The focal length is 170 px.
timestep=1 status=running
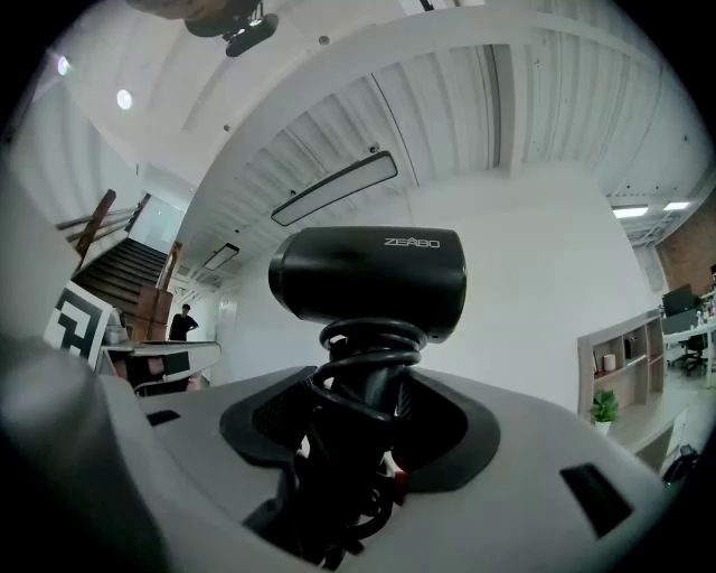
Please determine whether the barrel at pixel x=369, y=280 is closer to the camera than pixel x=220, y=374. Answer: Yes.
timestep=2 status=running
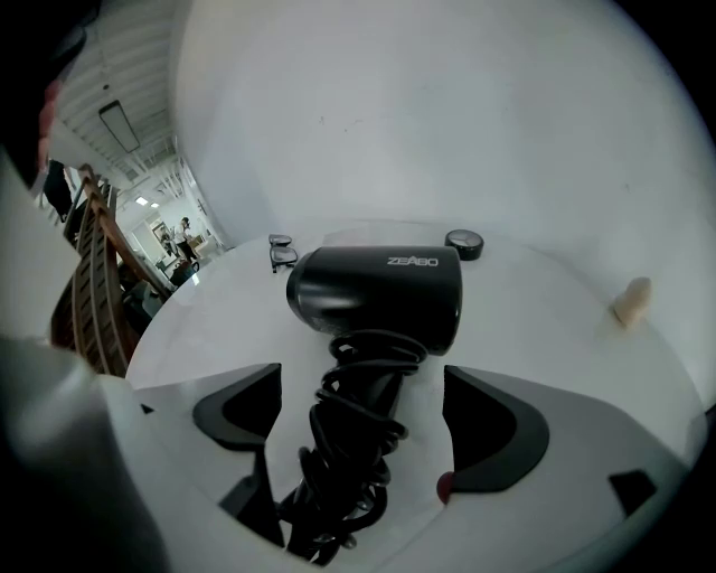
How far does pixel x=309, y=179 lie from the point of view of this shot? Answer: About 0.47m from the camera.
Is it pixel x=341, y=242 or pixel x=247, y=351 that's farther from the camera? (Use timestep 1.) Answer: It's pixel x=247, y=351.
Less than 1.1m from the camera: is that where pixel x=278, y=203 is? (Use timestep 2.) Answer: Yes.
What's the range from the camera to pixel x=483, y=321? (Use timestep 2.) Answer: Somewhere near 0.21m.
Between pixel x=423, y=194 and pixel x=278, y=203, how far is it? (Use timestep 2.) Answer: Close to 0.55m.
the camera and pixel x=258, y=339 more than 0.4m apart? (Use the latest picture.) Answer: No.
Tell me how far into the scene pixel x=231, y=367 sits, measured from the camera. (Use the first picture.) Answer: 2.19m or so.
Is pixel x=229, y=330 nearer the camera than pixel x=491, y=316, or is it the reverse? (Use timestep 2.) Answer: Going with pixel x=491, y=316.
